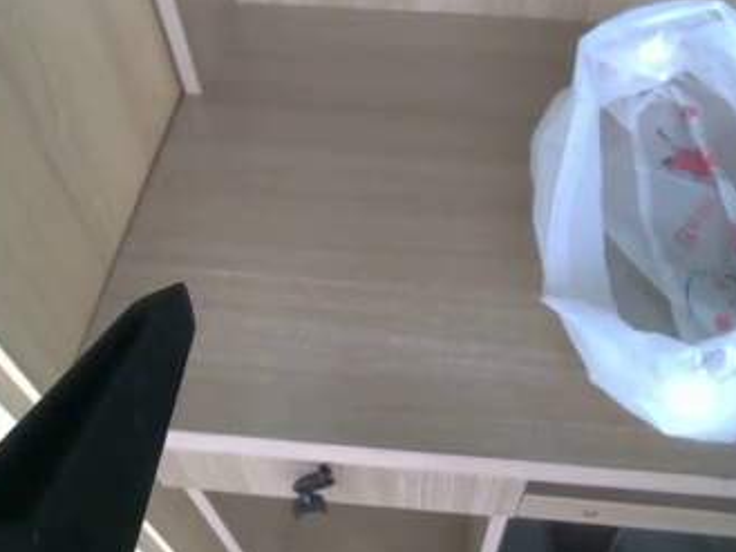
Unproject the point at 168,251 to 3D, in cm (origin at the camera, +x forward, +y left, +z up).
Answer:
(56.5, 14.7, 1.7)

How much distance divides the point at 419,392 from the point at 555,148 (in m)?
0.19

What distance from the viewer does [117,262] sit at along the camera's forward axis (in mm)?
559

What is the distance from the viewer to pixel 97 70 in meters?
0.52

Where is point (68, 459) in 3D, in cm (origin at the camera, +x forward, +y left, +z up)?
(9.0, 3.6, -2.2)

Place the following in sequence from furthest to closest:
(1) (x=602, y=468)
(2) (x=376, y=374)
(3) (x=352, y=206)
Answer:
(3) (x=352, y=206), (2) (x=376, y=374), (1) (x=602, y=468)

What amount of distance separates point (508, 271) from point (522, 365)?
3.20 inches

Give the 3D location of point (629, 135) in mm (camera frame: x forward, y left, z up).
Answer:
(622, -216, 115)

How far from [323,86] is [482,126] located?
14.7 centimetres

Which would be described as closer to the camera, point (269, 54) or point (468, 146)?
point (468, 146)

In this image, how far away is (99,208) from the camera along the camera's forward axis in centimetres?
53.4

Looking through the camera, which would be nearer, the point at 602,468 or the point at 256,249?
the point at 602,468

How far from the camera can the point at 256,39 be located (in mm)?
728

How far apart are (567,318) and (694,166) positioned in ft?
0.79

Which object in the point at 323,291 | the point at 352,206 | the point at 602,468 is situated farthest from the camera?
the point at 352,206

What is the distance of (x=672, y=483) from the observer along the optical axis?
0.45 metres

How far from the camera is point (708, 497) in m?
0.50

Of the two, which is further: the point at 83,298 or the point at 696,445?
the point at 83,298

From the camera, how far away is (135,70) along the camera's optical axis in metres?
0.58

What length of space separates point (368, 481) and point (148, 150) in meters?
0.31

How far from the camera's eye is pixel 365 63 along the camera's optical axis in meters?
0.70

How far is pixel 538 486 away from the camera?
0.52m

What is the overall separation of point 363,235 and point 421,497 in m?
0.20
